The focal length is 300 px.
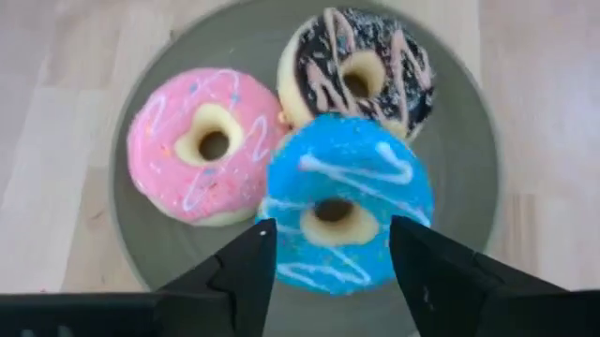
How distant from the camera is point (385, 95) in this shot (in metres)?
0.15

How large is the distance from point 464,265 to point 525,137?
160mm

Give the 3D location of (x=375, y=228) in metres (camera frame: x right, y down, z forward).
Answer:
(0.030, 0.023, 0.124)

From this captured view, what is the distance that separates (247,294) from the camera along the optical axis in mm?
70

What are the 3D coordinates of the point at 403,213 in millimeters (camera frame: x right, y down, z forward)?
(40, 17, 121)

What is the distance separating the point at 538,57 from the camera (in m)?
0.20

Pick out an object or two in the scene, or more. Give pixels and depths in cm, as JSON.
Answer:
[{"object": "round grey plate", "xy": [460, 178], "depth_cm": 16.2}]

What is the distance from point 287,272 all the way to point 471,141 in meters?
0.12

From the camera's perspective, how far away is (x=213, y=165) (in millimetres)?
146

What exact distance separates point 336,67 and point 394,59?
3.1 cm

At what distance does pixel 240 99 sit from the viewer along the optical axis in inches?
5.96

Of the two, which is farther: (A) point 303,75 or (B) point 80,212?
(B) point 80,212

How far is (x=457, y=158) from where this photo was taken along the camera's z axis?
6.50 inches

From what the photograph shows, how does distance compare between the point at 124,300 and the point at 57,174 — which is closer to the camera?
the point at 124,300

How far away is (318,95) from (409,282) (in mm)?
87

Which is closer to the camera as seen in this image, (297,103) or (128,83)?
(297,103)

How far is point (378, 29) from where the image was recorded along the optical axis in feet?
0.51

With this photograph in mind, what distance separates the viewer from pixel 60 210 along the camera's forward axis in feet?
0.58
